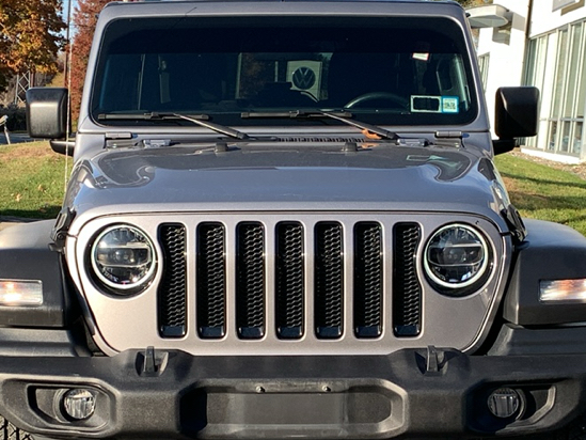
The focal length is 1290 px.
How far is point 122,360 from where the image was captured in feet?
12.4

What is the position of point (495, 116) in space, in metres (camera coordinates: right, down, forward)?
(0.87, -0.44, 5.55)

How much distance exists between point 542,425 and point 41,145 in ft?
101

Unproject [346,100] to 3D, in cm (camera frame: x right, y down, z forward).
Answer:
(22, -50, 547)

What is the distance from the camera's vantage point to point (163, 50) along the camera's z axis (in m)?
5.60

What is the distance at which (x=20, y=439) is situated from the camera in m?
4.16

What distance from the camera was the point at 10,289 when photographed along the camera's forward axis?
3.91m

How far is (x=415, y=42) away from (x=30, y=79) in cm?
6967

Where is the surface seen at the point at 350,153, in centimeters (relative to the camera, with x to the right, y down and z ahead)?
(21, -24, 473)

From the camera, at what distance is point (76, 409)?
3.83m

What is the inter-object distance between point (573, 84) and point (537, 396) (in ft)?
95.2

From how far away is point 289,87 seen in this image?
5.49m

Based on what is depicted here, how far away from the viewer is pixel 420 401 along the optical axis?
12.1 ft

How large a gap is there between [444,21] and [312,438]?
2.58m

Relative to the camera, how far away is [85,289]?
3.94m

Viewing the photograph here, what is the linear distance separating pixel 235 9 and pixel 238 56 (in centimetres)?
34

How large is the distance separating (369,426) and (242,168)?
104cm

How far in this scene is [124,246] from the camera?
3.94 meters

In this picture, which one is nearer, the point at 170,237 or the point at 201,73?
the point at 170,237

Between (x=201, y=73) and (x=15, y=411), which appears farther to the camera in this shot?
(x=201, y=73)
